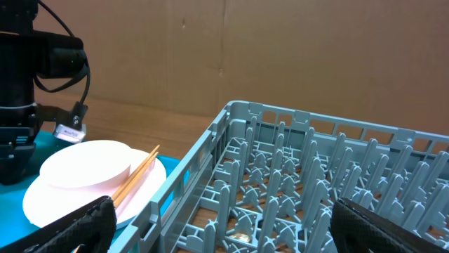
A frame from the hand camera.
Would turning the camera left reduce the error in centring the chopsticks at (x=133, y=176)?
Yes
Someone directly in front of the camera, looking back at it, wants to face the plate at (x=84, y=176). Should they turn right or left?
Right
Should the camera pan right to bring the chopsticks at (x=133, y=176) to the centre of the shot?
No
